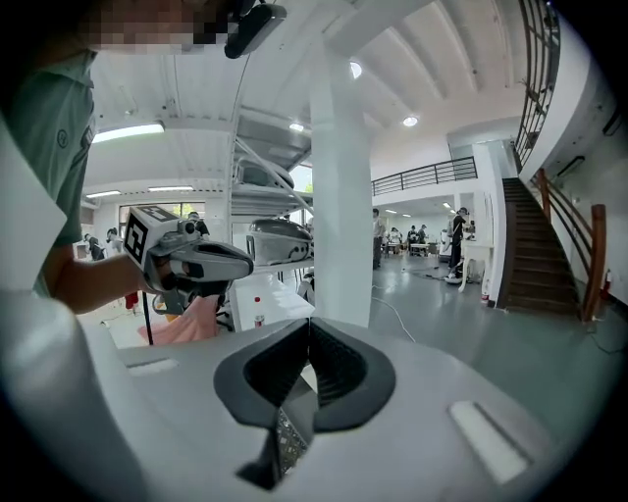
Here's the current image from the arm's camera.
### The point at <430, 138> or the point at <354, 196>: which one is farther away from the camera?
The point at <430, 138>

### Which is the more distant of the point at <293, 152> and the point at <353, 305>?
The point at <293, 152>

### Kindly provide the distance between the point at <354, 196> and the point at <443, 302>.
Roughly 2.024 m

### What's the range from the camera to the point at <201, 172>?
Roughly 2.865 m

